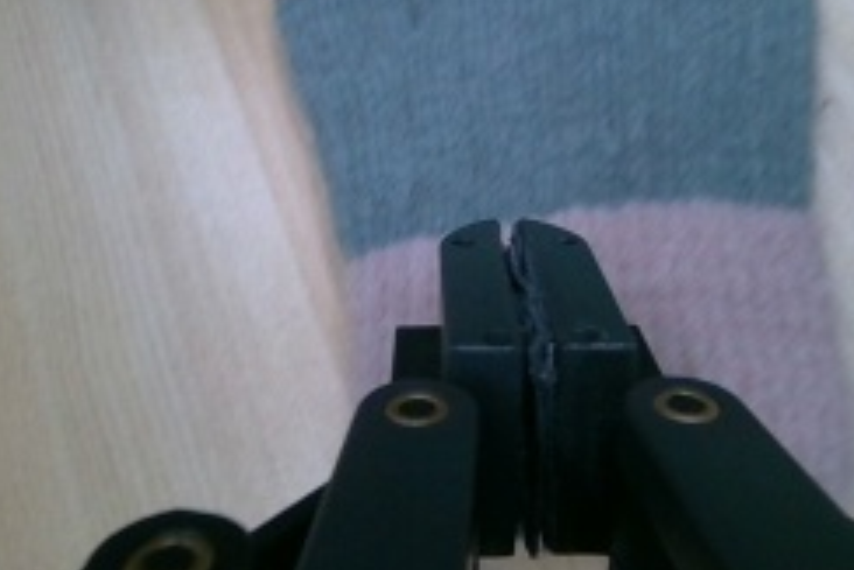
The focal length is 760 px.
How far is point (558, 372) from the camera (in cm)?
7.5
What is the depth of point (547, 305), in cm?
8.2
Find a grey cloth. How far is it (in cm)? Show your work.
Position in the image: (561, 64)
Edges: (283, 42), (811, 5)
Size in the image = √((811 - 283)² + (42 - 5)²) = 529 px
Actual size ≈ 11.0 cm
Distance = focal length · actual size / size in the image = 760 · 11.0 / 529 = 15.8 cm
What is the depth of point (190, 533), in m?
0.058
